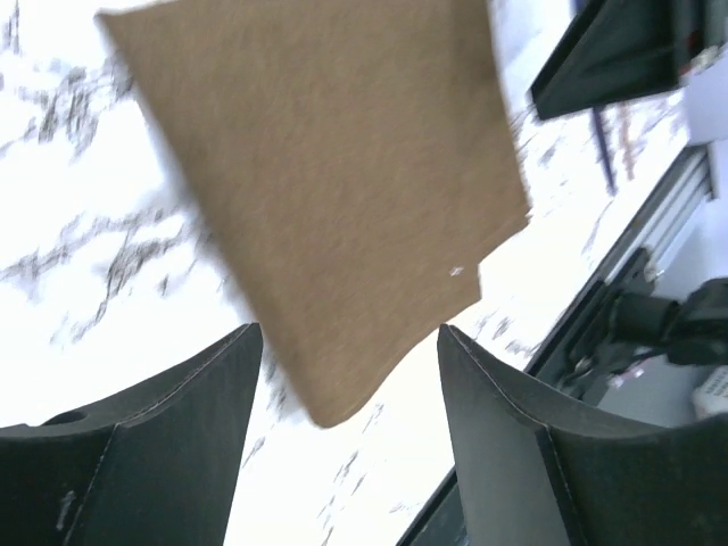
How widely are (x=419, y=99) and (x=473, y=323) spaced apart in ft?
0.623

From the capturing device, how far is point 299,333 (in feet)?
0.941

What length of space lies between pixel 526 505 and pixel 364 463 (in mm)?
288

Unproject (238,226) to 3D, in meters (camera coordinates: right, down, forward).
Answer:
(-0.074, -0.029, 0.254)

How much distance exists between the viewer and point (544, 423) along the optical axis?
0.070 m

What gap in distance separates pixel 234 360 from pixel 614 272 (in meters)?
0.525

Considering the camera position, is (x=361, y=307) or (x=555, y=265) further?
(x=555, y=265)

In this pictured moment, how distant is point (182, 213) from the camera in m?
0.237

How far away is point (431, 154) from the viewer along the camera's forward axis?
0.333 m

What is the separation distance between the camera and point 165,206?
23.2 cm

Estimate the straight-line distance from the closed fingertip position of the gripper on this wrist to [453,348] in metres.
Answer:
0.039

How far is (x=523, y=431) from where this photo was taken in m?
0.069

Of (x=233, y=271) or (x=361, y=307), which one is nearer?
(x=233, y=271)

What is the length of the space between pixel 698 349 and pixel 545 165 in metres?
0.234

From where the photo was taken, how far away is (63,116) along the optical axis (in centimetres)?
20.1

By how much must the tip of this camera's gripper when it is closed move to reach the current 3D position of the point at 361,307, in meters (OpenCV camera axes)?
(0.002, 0.002, 0.163)

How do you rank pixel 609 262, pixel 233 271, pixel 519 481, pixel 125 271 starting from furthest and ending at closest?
pixel 609 262 > pixel 233 271 > pixel 125 271 > pixel 519 481

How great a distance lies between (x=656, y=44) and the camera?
249mm

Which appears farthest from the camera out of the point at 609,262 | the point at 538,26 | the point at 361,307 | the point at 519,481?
the point at 609,262

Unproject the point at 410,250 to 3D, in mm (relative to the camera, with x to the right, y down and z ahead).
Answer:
(32, -21, 333)

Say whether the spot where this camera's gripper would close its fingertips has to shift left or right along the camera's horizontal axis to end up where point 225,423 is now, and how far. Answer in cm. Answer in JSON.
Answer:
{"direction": "left", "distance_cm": 2.9}

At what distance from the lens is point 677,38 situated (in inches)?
9.39

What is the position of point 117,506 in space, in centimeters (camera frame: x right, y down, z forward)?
(-3.7, 3.4, 6.6)

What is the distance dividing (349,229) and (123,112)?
14.5 centimetres

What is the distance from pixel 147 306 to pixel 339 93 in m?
0.172

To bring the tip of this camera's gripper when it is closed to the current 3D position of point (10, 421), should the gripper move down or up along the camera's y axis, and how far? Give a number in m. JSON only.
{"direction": "down", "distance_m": 0.048}

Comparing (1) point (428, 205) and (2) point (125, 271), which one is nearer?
(2) point (125, 271)
